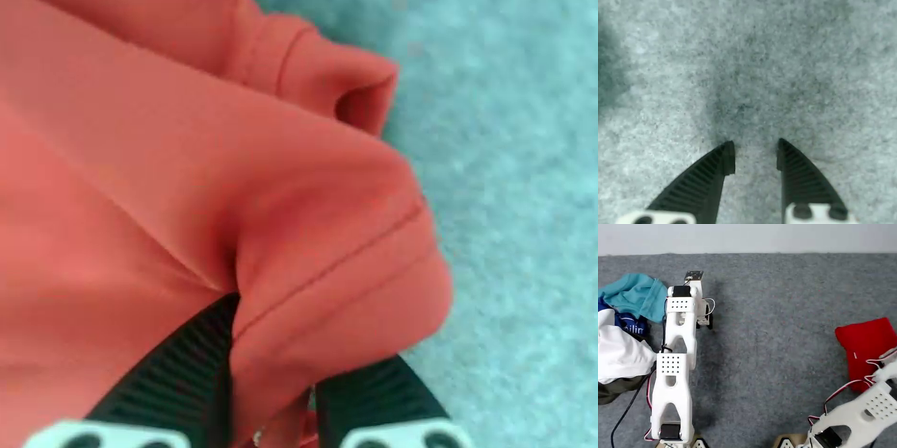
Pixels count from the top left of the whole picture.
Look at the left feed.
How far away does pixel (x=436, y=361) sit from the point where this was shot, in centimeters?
13.0

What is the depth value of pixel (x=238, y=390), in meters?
0.100

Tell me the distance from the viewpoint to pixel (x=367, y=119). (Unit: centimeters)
9.8

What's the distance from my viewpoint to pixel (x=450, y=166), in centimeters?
11.1

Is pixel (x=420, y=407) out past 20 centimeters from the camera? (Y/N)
N

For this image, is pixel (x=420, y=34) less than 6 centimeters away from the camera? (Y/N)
N

